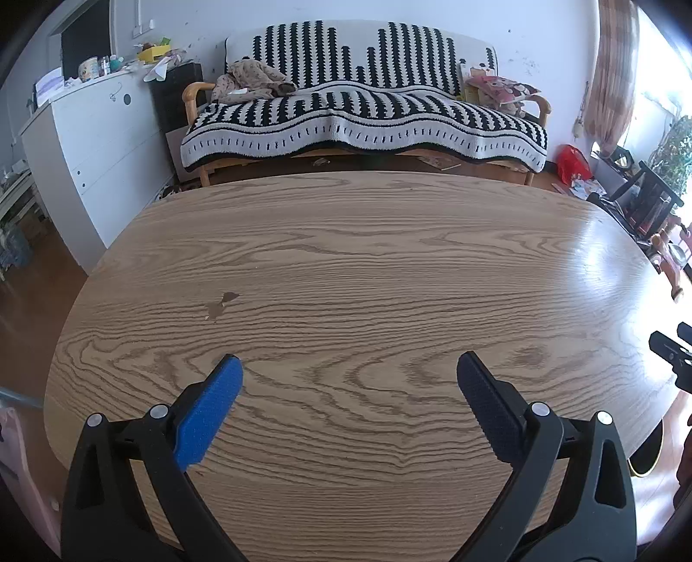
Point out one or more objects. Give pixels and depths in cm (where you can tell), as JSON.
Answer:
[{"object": "sofa", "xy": [363, 108], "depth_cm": 84.3}, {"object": "wooden oval table", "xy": [346, 260], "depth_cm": 30.3}, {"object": "small dark stain", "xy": [223, 303], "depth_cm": 26.2}, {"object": "white cabinet", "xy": [87, 143]}]

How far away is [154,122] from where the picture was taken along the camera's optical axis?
1.02 meters

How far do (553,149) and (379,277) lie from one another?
8.171ft

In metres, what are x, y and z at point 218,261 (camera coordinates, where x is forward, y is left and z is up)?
(0.304, 0.161, 0.025)

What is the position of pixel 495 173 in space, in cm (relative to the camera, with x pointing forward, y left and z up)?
(139.7, -93.6, 68.4)

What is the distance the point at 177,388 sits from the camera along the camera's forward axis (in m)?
0.19

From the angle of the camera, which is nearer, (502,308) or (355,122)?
(502,308)

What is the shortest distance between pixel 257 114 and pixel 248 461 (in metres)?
1.05

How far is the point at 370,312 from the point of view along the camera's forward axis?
254 millimetres

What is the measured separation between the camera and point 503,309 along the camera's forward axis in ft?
0.83

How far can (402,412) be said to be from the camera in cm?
19.0

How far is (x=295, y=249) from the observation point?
1.037ft

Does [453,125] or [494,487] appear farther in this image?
[453,125]

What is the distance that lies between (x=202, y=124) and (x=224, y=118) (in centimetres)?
10.1

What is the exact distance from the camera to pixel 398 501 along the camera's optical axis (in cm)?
14.1

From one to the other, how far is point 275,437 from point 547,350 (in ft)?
0.90

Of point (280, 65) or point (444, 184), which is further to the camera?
point (280, 65)

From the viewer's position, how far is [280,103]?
845 millimetres
